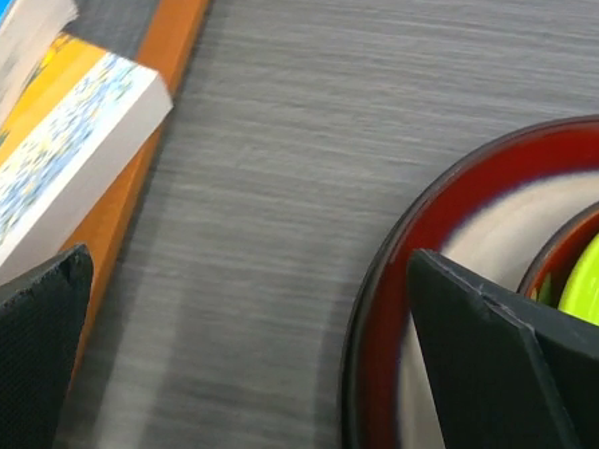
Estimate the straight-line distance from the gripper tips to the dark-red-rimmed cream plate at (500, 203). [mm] I estimate 85 mm.
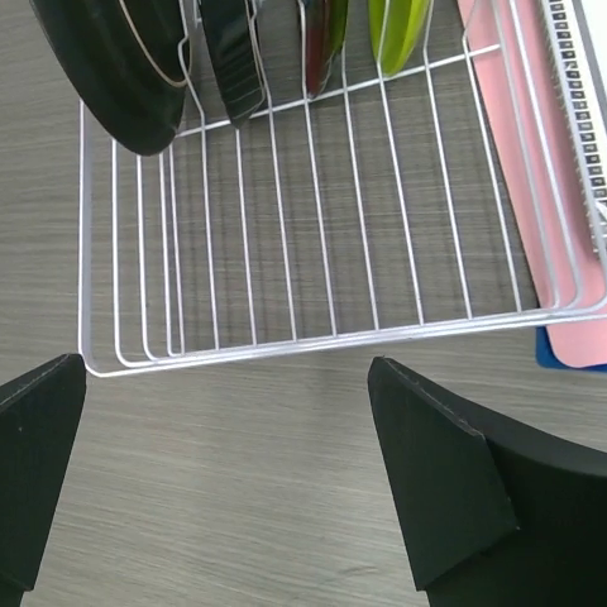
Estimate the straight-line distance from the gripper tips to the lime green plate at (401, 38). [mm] I estimate 270 mm.
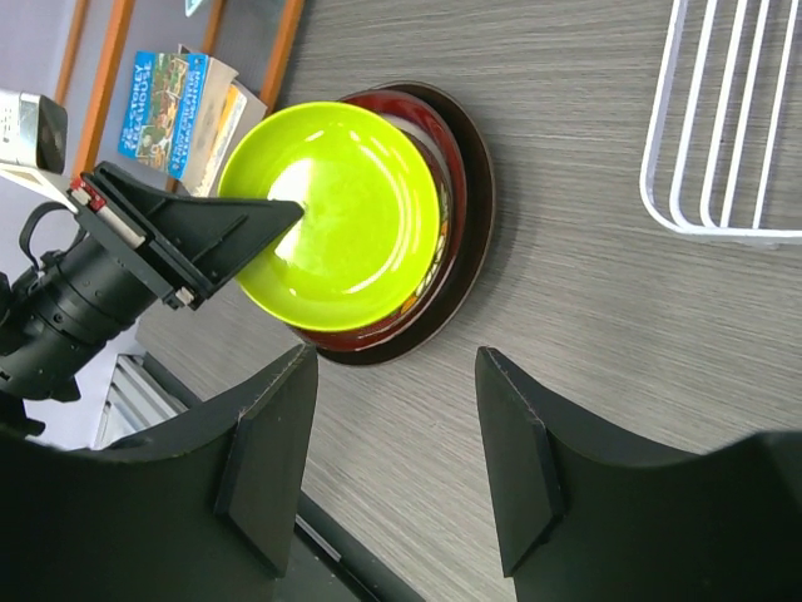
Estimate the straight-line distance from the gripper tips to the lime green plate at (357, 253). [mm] I estimate 195 mm.
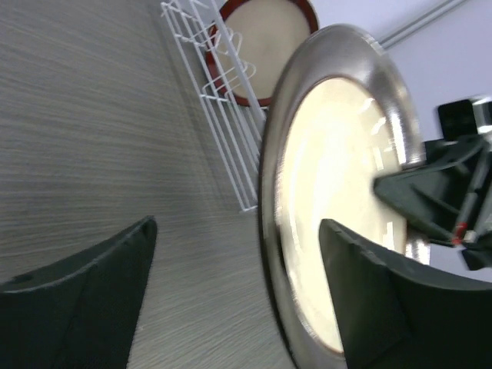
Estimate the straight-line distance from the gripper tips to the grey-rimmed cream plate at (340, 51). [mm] I estimate 117 mm.
